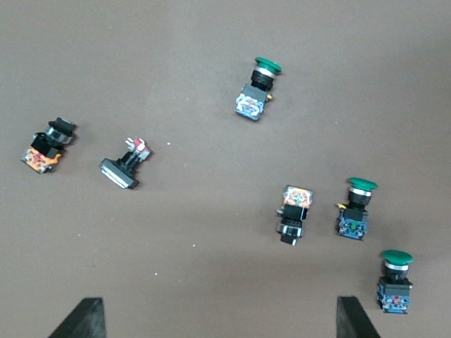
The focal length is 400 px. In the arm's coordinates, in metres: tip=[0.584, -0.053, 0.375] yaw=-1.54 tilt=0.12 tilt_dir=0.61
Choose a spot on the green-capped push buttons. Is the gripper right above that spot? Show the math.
Green-capped push buttons: at (356, 208)
Where the gripper would land: (255, 205)
Offset right in the image: about 0.136 m
Offset up in the image: about -0.004 m
Image right, in the arm's axes = (cos(yaw), sin(yaw)) = (cos(-1.54), sin(-1.54)) = (0.031, -1.000)
Image up, in the arm's axes = (-sin(yaw), cos(yaw)) = (1.000, 0.031)
Move = offset right * image right + offset up * image up = 0.136 * (0.031, -1.000) + (-0.004) * (1.000, 0.031) = (0.000, -0.136) m
Target = tip + move = (0.584, -0.053) + (0.000, -0.136) = (0.584, -0.189) m
Length of the move = sqrt(0.000^2 + (-0.136)^2) = 0.136 m
Lined up (within 0.02 m)? 0.136 >= 0.02, so no
